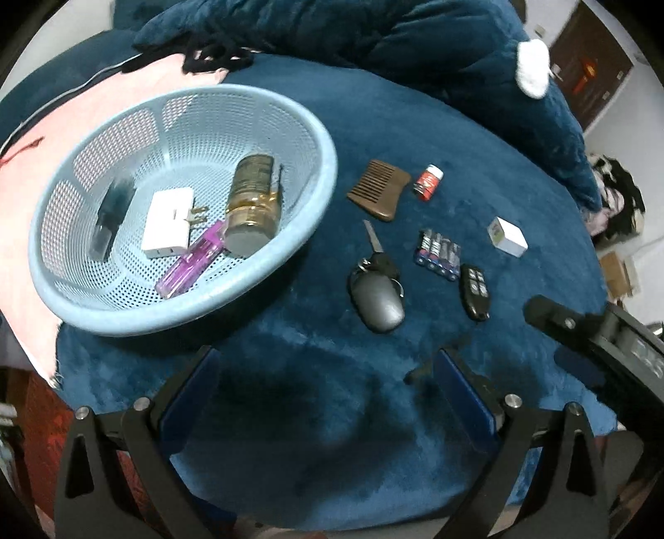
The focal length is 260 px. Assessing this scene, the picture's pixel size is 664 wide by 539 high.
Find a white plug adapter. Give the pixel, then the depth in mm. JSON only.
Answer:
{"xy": [168, 222], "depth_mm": 175}

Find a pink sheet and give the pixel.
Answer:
(83,112)

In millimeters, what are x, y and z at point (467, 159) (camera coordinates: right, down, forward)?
(243, -209, 374)

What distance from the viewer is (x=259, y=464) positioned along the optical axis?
12.9 cm

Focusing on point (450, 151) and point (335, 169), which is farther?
point (450, 151)

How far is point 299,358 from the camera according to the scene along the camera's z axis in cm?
16.9

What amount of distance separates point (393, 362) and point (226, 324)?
125mm

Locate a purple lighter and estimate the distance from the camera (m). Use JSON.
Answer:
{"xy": [193, 259], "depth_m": 0.174}

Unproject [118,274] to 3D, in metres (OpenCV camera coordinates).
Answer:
(-0.178, -0.002, 0.158)

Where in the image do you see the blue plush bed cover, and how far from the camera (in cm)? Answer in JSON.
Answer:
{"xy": [415, 125], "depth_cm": 38.7}

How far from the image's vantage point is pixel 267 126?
21.3 cm

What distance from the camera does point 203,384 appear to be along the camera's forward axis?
0.09 metres

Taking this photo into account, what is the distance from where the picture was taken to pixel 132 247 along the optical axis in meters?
0.17

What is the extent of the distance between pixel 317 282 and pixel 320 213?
0.236 feet

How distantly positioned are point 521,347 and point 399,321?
0.530 feet

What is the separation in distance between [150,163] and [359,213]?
24.0 centimetres

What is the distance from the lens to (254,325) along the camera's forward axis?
0.17 meters

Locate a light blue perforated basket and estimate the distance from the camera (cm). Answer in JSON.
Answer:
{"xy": [261, 266], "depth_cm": 11.5}

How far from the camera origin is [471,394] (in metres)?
0.07

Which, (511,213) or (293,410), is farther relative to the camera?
(511,213)

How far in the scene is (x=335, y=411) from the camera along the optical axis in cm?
15.6

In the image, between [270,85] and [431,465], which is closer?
[431,465]
